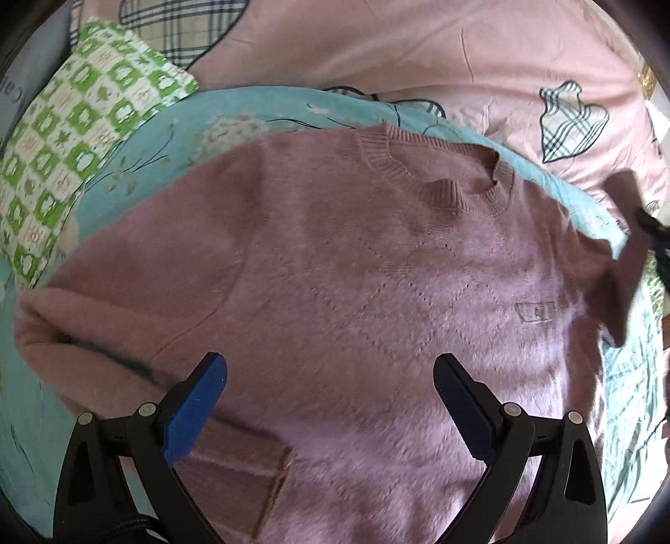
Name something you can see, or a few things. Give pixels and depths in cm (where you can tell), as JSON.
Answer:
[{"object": "teal blanket", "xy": [260, 109], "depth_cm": 22.9}, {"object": "fuzzy pink sweater", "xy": [356, 272], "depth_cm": 18.5}, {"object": "pink quilt", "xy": [419, 50]}]

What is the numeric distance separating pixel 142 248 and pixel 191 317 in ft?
0.254

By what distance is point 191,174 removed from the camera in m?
0.195

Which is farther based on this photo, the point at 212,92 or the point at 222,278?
the point at 212,92

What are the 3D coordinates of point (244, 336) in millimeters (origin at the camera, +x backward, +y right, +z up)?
(-151, -54, -34)

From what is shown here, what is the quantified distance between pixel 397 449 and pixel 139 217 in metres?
0.262

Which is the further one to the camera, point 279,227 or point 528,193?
point 528,193

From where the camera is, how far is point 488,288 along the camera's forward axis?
19.3 centimetres

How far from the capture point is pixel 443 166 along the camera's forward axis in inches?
9.48

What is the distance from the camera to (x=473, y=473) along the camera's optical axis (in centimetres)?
13.0

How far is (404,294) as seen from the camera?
0.185 meters

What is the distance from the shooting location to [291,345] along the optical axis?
0.155 m

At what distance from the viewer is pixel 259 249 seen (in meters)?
0.181

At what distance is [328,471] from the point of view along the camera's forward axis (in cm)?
12.8

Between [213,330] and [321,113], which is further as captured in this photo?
[321,113]

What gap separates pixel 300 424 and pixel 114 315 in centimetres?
14.2

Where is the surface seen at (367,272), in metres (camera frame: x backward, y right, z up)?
(-0.186, 0.026, 0.007)

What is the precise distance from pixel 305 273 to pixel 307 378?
0.071 meters
